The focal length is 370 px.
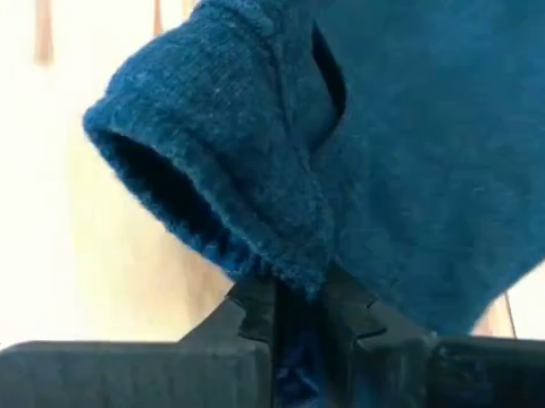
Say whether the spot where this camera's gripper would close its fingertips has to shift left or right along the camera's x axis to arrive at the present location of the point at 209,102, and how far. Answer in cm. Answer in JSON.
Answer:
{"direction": "left", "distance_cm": 2.2}

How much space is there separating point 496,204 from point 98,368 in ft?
0.508

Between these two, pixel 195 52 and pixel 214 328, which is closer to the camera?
pixel 214 328

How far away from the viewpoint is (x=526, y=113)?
0.500 feet

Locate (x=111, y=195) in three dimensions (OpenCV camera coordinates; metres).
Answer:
(-0.069, -0.004, 0.154)

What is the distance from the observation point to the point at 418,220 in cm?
14.4

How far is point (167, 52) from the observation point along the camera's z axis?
0.301 ft

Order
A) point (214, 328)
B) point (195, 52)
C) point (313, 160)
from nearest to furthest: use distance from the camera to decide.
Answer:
point (214, 328) → point (195, 52) → point (313, 160)

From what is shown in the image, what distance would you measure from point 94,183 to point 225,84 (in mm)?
90

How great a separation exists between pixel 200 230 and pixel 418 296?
0.087 meters

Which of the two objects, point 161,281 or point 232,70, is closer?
point 232,70

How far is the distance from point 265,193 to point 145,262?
3.07 inches

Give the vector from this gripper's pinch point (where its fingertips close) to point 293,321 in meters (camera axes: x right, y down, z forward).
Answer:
(-0.001, 0.009, -0.019)

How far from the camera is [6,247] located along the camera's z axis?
15.0 cm

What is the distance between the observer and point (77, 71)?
161 millimetres

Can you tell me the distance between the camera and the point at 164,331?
148mm

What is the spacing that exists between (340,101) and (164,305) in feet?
0.353

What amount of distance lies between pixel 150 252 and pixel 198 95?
0.084m

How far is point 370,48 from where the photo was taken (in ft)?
0.503

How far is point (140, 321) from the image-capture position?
0.148m

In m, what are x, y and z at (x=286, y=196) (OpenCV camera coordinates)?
(0.004, -0.002, 0.103)

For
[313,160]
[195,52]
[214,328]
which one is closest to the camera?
[214,328]

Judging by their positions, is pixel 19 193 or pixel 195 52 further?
pixel 19 193

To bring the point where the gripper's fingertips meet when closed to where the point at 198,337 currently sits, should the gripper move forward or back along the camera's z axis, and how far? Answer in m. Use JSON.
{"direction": "back", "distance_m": 0.052}

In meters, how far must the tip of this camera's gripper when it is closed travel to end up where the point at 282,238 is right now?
0.017

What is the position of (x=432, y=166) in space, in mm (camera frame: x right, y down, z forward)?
(63, -15, 149)

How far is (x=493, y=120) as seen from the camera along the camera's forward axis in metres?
0.152
